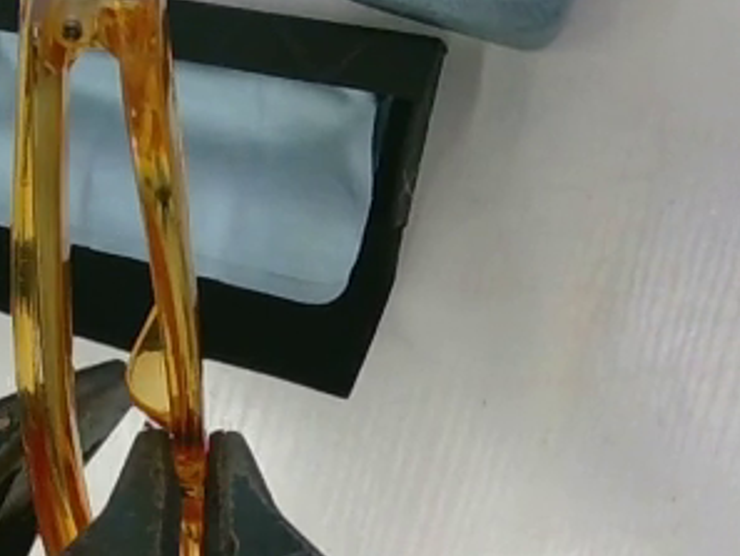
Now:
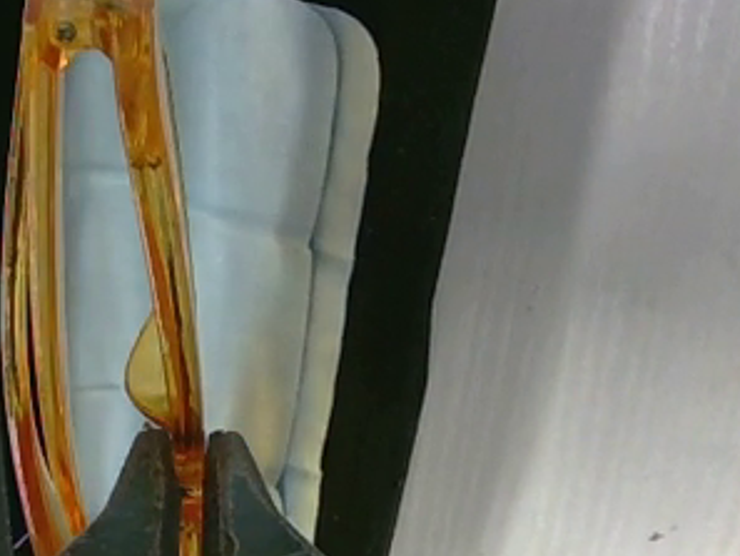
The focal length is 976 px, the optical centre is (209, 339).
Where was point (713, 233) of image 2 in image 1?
[649, 399]
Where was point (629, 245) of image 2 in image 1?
[604, 403]
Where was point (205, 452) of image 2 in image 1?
on the gripper
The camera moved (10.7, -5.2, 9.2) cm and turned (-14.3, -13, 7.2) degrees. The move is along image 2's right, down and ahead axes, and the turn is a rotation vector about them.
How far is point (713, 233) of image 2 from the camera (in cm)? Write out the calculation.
Same point in image 1: (649, 399)
Lens distortion: small
Without the rotation = (649, 399) rotated by (14.3, 13, -7.2) degrees = (957, 61)
Disparity in x = 957 - 713 = 244 px
Pixels from centre = 957 - 209 = 748 px
Depth = (focal length * move right - pixels from centre * move ahead) / disparity = (976 * 10.7 - 748 * 9.2) / 244 = (10443.2 - 6881.6) / 244 = 3561.6 / 244 = 14.6 cm
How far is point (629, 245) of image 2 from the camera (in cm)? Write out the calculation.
Same point in image 1: (604, 403)
Lens distortion: small
Without the rotation = (604, 403) rotated by (14.3, 13, -7.2) degrees = (896, 75)
Disparity in x = 896 - 629 = 267 px
Pixels from centre = 896 - 209 = 687 px
Depth = (focal length * move right - pixels from centre * move ahead) / disparity = (976 * 10.7 - 687 * 9.2) / 267 = (10443.2 - 6320.4) / 267 = 4122.8 / 267 = 15.4 cm
